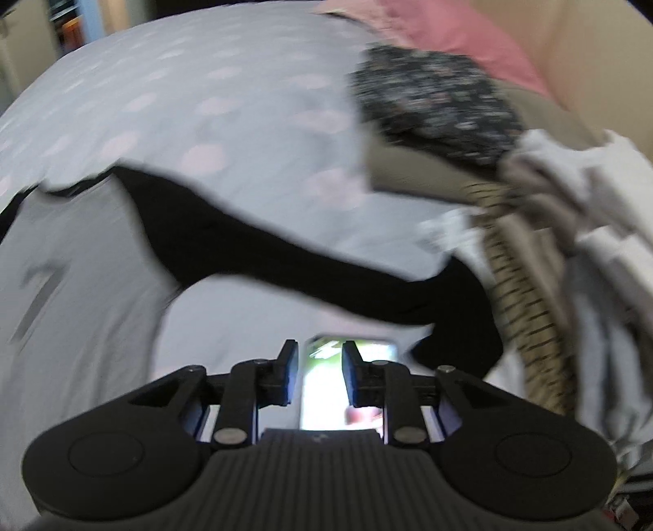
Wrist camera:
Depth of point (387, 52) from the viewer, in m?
The depth is 0.348 m.
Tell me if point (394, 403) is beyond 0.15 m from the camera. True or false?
False.
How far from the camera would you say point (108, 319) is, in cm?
It's about 24.8 cm away.
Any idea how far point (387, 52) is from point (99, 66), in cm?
Looks like 90.1 cm.
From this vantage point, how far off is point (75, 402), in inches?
Maybe 8.1 in.
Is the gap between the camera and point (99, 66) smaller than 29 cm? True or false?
False.
